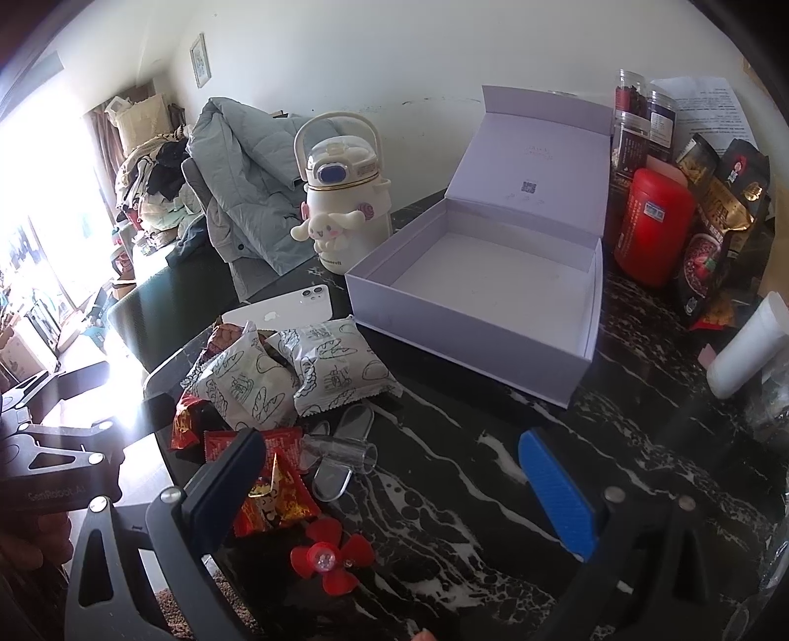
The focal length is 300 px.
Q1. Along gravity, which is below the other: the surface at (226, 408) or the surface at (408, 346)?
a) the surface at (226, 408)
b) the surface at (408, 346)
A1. b

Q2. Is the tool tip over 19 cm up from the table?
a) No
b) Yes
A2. a

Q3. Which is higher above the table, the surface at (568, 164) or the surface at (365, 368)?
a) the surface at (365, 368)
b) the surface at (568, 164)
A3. b

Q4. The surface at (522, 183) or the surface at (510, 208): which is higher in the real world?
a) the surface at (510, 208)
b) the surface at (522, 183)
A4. b

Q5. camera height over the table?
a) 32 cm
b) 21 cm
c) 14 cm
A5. b

